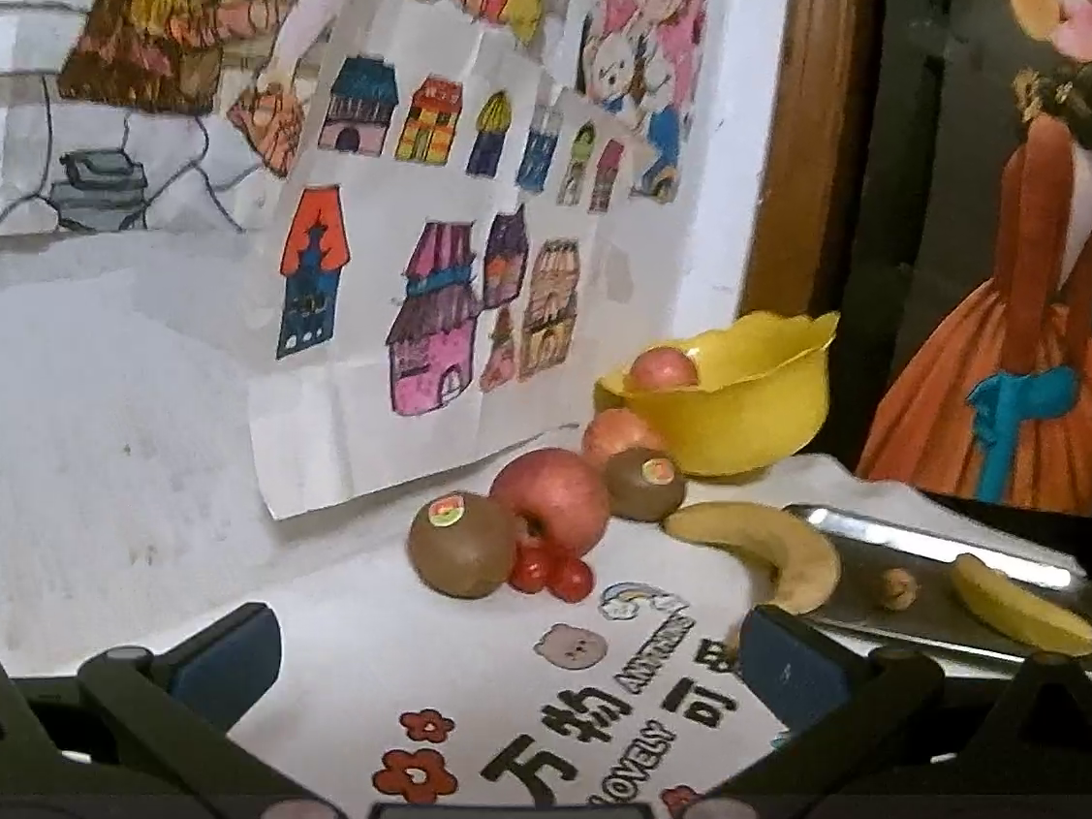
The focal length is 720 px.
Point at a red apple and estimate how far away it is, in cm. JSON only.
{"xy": [560, 500], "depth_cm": 40.8}
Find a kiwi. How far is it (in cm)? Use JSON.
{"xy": [463, 535], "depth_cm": 37.4}
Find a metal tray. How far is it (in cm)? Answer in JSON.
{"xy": [937, 622], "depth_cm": 42.1}
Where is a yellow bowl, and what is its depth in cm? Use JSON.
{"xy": [754, 404], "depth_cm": 54.9}
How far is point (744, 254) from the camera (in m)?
0.761
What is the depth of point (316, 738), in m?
0.260
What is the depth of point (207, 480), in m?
0.306
